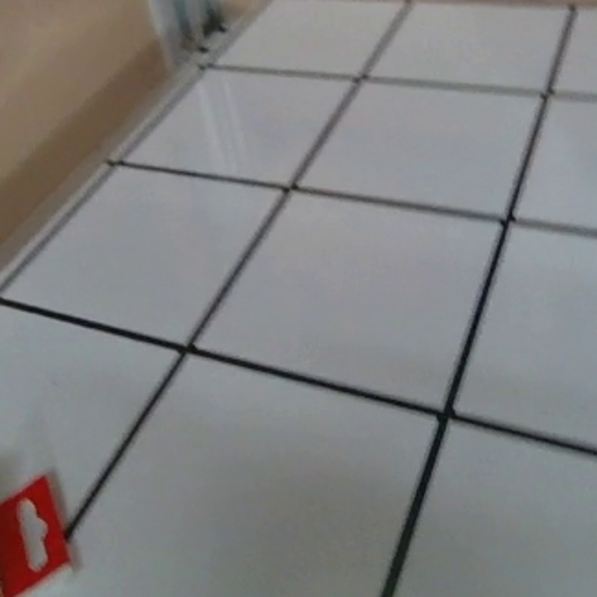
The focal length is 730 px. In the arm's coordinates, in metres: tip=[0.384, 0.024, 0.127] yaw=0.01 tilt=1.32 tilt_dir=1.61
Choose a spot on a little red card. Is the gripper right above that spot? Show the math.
Little red card: at (4, 535)
Spot straight below the gripper: below the image
Offset right in the image ≈ -0.107 m
Offset up in the image ≈ 0.066 m
Image right, in the arm's axes = (cos(yaw), sin(yaw)) = (cos(0.01), sin(0.01)) = (1.000, 0.010)
Image up, in the arm's axes = (-sin(yaw), cos(yaw)) = (-0.010, 1.000)
Move = offset right × image right + offset up × image up = -0.107 × (1.000, 0.010) + 0.066 × (-0.010, 1.000) = (-0.108, 0.065) m
New position = tip + move = (0.384, 0.024) + (-0.108, 0.065) = (0.276, 0.089) m
Distance to move = √((-0.108)² + 0.065²) = 0.126 m
Lined up (within 0.02 m)? 0.126 ≥ 0.02, so no
